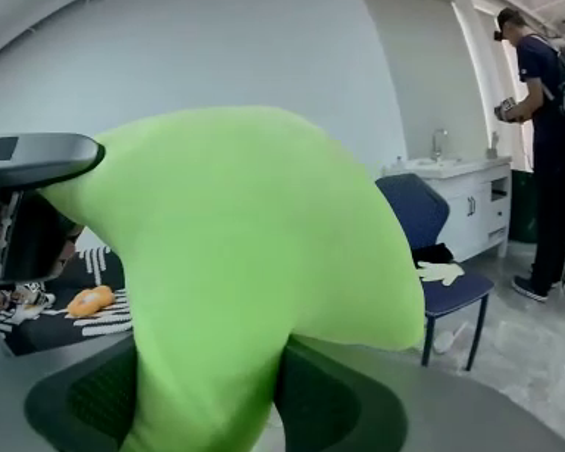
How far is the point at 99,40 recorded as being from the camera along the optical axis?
973 mm

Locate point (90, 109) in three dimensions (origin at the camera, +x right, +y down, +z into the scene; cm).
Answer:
(-129.1, -86.0, 107.6)

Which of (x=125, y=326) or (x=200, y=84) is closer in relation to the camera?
(x=125, y=326)

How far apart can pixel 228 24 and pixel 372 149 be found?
1.322 m

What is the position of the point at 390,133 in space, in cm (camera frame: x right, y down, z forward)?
(82.1, -66.5, 160.2)

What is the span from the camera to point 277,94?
1372 mm

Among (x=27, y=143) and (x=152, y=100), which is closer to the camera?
(x=27, y=143)

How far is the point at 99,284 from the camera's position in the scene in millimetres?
1216

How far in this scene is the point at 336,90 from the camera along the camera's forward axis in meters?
1.452

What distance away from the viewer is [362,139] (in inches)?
61.43

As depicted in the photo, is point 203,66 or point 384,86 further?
point 384,86

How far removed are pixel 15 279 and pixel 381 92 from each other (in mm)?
2007

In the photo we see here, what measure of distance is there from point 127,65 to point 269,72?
39.18 inches

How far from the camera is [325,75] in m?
1.416

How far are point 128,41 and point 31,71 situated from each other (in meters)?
0.950

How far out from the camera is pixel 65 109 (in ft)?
3.327

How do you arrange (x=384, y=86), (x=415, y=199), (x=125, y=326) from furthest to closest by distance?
(x=384, y=86), (x=415, y=199), (x=125, y=326)

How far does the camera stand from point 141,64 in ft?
3.648

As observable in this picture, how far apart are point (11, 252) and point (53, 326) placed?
1.320m

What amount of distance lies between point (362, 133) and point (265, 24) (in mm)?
1007

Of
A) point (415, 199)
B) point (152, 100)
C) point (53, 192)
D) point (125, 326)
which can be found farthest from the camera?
point (152, 100)

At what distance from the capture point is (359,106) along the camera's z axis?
4.960 feet

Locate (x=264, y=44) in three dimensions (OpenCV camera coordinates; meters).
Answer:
(-0.050, -1.216, 1.282)
